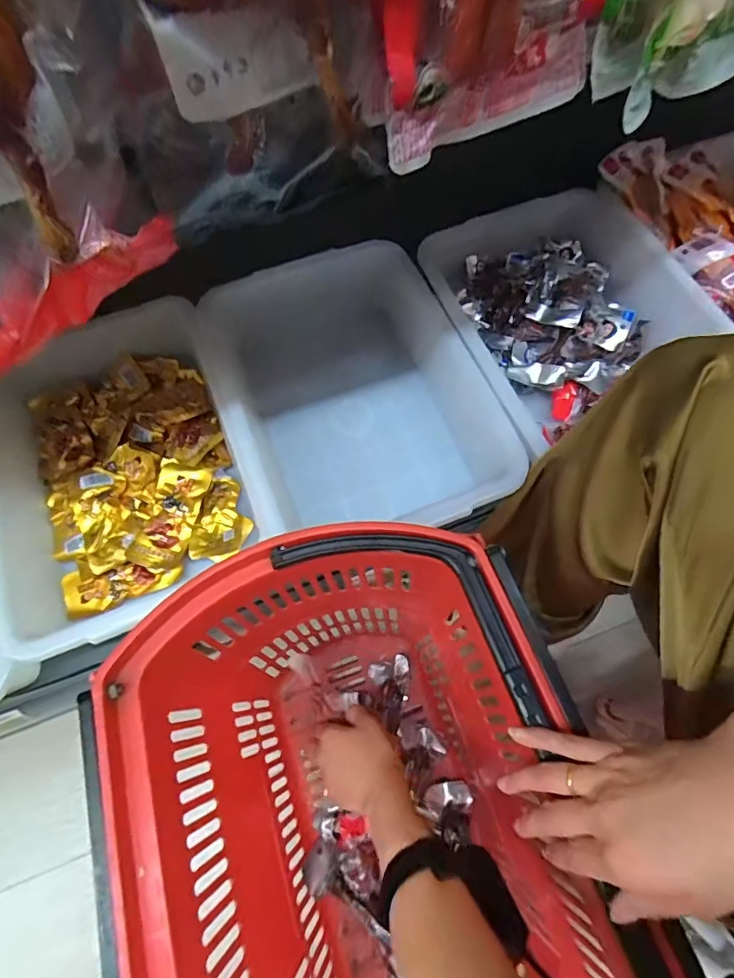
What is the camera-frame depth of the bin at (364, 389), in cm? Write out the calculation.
Edges: (339, 249), (427, 525)
Actual span parallel to the image plane ≈ 36.6 cm
Span in pixels = √((427 - 339)² + (525 - 249)²) = 290 px
Focal length ≈ 480 px
Depth = focal length × actual span / span in pixels = 480 × 36.6 / 290 = 60.6 cm
